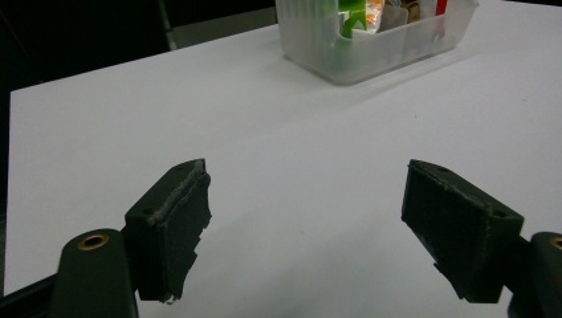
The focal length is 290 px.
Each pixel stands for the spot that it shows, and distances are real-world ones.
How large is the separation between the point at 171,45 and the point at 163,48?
5.3 centimetres

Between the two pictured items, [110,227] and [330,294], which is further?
[110,227]

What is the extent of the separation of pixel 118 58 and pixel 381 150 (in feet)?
4.746

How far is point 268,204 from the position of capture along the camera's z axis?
0.190 meters

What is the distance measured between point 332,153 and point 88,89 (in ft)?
0.967

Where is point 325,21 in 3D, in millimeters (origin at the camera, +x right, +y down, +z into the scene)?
(43, -133, 278)

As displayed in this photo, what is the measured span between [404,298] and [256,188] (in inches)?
4.31

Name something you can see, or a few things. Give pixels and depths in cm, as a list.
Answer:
- bin (371,40): 27.8 cm

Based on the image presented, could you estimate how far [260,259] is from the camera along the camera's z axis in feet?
0.523

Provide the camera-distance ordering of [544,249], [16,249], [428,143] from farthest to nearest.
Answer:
[428,143], [16,249], [544,249]

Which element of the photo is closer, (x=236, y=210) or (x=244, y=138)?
(x=236, y=210)

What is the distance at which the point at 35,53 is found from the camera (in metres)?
1.261

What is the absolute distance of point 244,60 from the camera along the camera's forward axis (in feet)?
1.241

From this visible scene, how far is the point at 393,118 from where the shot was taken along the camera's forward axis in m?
0.259

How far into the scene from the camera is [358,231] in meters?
0.170

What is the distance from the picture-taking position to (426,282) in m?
0.145

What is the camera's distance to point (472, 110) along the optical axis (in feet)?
0.866

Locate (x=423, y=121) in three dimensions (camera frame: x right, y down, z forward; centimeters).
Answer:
(12.6, -3.4, 25.4)
